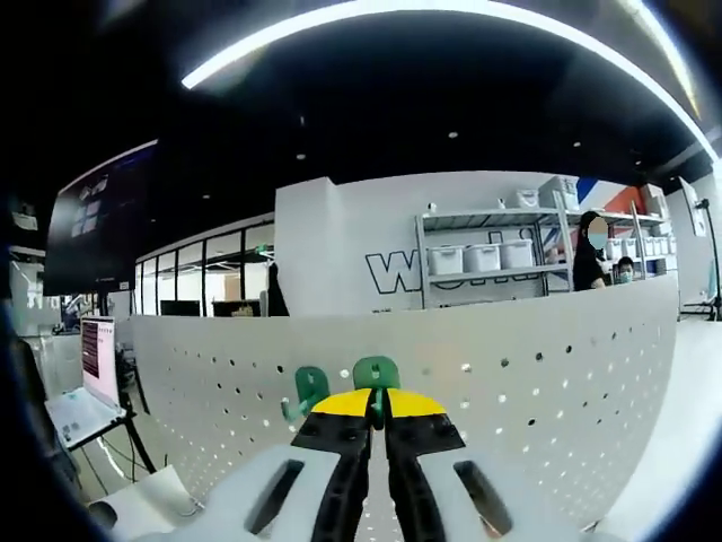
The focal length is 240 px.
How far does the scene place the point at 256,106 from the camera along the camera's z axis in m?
1.525

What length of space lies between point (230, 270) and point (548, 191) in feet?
15.800

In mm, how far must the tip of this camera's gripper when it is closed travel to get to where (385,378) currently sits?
9

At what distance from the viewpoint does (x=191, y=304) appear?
2.179 meters

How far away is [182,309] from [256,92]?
2381mm

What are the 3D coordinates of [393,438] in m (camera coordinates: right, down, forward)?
(0.006, 0.051, 0.064)

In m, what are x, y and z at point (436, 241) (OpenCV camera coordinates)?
(0.665, -0.401, 2.549)

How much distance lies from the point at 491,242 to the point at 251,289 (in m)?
3.553

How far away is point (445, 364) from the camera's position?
13.5cm

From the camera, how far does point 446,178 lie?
8.439 ft

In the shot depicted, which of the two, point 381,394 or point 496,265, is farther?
point 496,265

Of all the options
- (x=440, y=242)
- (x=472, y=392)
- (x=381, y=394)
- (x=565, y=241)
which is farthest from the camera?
(x=440, y=242)

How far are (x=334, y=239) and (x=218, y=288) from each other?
269.6cm

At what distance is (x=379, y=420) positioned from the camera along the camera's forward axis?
9.3 centimetres

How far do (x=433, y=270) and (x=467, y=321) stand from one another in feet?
6.236

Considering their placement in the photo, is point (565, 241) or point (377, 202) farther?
point (377, 202)

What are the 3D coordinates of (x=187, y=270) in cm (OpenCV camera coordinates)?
(-394.4, -15.0, 387.7)

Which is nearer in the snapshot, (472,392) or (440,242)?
(472,392)

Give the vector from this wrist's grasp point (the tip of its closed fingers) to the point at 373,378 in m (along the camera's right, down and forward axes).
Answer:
(-0.012, -0.001, -0.006)

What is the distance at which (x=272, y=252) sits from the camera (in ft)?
11.472

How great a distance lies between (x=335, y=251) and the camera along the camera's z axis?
8.713ft

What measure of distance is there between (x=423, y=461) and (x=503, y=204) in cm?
239.7

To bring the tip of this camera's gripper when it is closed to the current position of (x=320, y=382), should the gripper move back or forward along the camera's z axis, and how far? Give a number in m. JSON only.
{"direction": "forward", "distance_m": 0.020}

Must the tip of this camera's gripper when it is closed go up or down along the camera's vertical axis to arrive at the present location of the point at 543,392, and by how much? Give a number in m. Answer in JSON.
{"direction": "down", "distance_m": 0.023}

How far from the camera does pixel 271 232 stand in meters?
3.542

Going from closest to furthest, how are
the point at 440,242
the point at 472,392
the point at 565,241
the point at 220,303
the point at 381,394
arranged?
the point at 381,394 → the point at 472,392 → the point at 565,241 → the point at 440,242 → the point at 220,303

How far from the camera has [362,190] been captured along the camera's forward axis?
8.978 feet
